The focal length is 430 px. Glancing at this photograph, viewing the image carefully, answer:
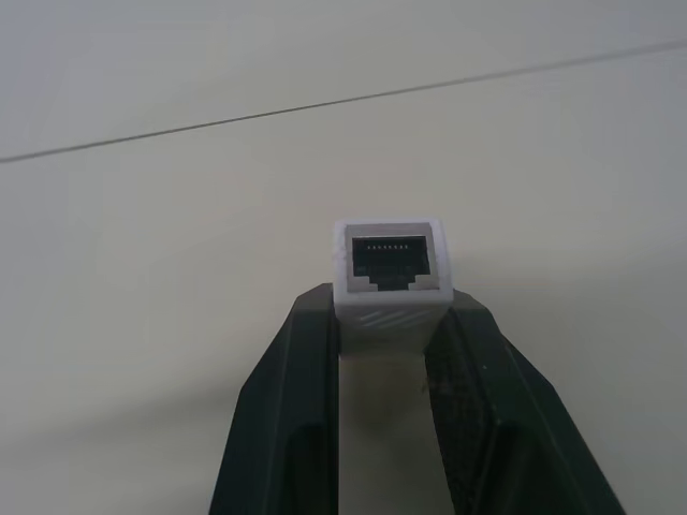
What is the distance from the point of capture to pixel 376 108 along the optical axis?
162mm

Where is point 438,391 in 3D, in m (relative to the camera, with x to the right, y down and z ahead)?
(0.018, 0.025, 0.080)

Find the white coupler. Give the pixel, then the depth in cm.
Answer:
(389, 259), 7.7 cm

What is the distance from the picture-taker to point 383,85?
0.168m

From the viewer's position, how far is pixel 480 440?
0.061m

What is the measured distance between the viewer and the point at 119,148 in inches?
6.43

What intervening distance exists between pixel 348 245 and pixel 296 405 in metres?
0.031

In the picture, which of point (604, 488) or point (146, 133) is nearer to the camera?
point (604, 488)

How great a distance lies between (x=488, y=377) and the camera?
2.50 inches

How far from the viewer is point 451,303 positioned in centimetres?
7.5

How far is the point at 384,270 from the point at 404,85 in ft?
0.382

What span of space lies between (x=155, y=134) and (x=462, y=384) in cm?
15.2

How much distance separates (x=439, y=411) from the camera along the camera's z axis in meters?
0.080

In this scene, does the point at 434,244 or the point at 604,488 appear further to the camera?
the point at 434,244

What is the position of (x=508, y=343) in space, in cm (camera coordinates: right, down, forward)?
(2.8, 1.4, 7.1)

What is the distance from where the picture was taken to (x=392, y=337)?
0.279 feet

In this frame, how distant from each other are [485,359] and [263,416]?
3.5cm
